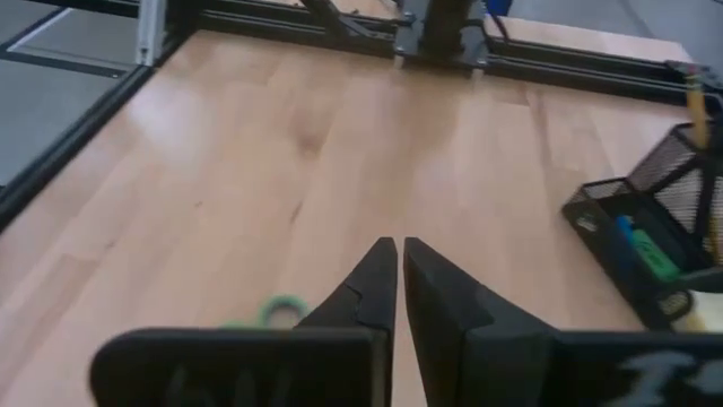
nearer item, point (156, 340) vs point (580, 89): Point (156, 340).
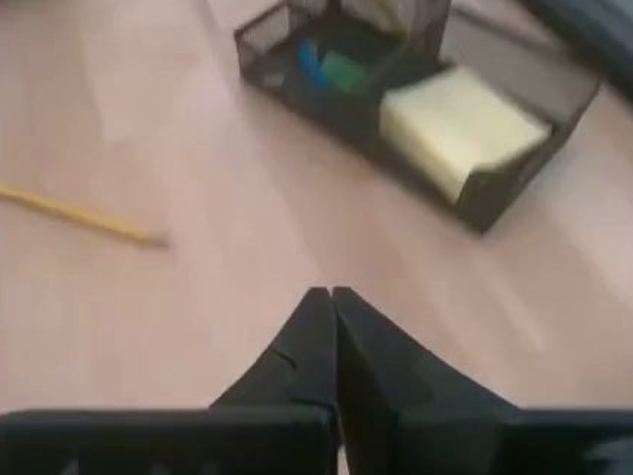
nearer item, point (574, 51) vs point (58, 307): Point (58, 307).
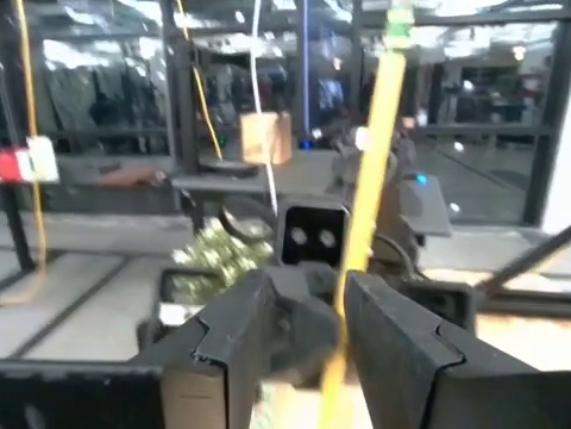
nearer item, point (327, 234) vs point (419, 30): Point (327, 234).
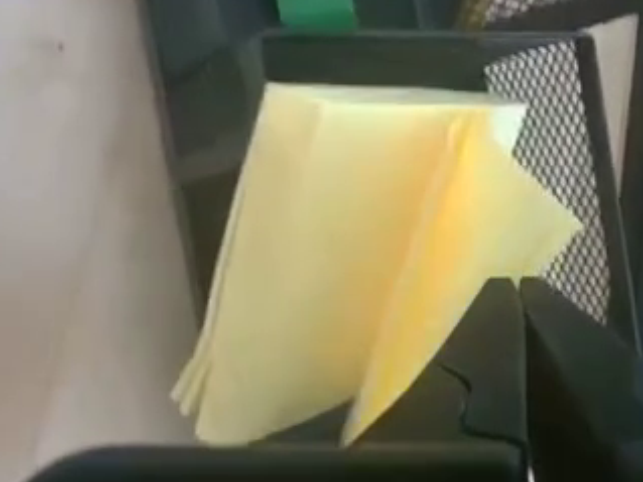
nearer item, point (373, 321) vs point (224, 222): Point (373, 321).
